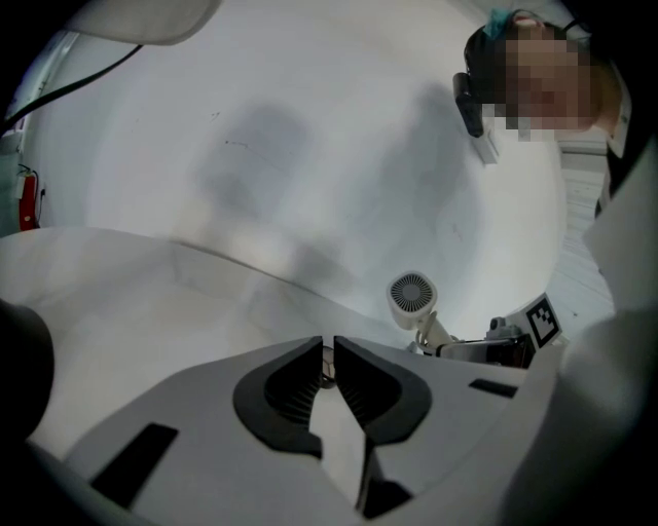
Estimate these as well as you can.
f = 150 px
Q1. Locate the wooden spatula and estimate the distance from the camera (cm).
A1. This image doesn't seem to have a wooden spatula in it.

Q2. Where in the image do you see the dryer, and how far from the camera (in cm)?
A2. <411, 297>, 20.0 centimetres

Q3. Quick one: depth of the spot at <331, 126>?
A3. 22.5 centimetres

